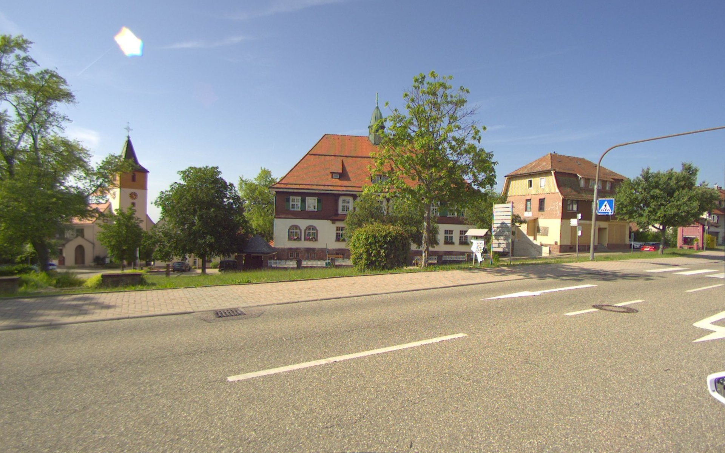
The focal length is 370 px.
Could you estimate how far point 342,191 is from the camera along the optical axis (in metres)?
48.7

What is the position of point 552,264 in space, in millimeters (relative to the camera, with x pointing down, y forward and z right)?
(1427, 15787, 7933)

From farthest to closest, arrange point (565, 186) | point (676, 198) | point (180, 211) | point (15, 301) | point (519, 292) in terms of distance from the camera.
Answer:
point (565, 186), point (180, 211), point (676, 198), point (519, 292), point (15, 301)

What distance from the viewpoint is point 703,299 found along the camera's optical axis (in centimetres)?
836

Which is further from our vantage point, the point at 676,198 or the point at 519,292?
the point at 676,198

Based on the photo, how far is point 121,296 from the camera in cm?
748

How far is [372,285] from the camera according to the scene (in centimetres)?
958

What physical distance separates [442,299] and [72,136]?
3706cm

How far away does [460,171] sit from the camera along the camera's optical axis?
489 inches

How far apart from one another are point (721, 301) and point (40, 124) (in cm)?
3889

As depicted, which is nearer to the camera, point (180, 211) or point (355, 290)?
point (355, 290)

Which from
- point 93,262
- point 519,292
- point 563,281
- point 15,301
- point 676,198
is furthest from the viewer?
point 93,262

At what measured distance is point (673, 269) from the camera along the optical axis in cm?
1537

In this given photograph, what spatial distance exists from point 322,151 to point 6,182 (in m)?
34.4

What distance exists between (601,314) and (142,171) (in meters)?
86.7

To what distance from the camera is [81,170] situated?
104 feet

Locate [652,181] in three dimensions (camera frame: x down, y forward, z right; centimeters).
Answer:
(-316, 2531, 1955)

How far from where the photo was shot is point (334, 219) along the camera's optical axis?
48.7m

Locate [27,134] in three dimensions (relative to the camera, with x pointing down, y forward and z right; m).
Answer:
(-6.45, 26.38, -23.99)

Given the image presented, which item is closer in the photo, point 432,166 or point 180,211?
point 432,166

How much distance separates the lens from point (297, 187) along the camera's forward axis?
155ft

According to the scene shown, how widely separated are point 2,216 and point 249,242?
20.0 m

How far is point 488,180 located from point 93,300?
12084 millimetres
